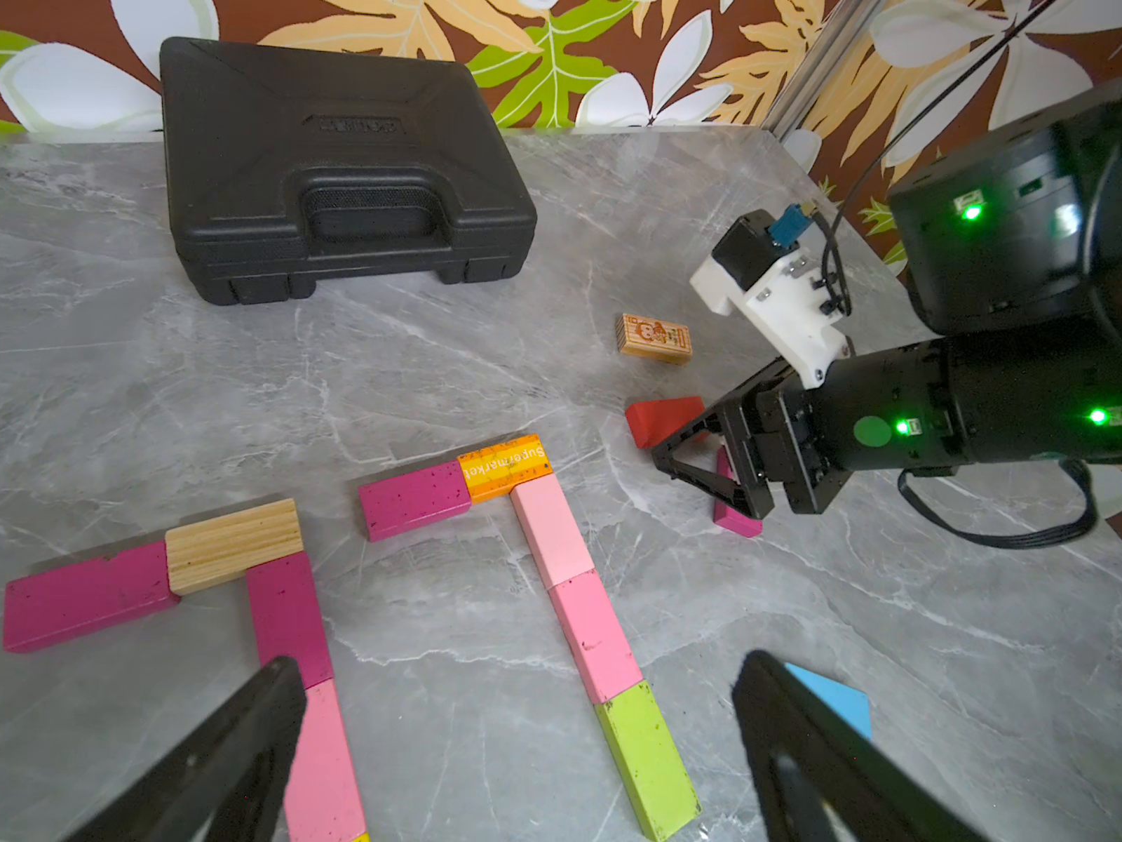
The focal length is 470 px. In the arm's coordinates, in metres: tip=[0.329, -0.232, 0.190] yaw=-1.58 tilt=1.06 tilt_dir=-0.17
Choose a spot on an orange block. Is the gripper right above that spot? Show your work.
Orange block: at (504, 467)
Going straight down, the gripper lands at: (425, 716)
Gap right in the picture ≈ 0.035 m
Gap up in the picture ≈ 0.125 m
Picture right, in the arm's axes = (cos(yaw), sin(yaw)) = (cos(-1.58), sin(-1.58)) = (-0.009, -1.000)
Picture up, in the arm's axes = (-sin(yaw), cos(yaw)) = (1.000, -0.009)
Move = gap right × picture right + gap up × picture up = 0.035 × (-0.009, -1.000) + 0.125 × (1.000, -0.009) = (0.125, -0.036) m
New position = tip + move = (0.329, -0.232) + (0.125, -0.036) = (0.454, -0.268) m
Length of the move = √(0.125² + (-0.036)²) = 0.130 m
Lined up (within 0.02 m)? 0.130 ≥ 0.02, so no
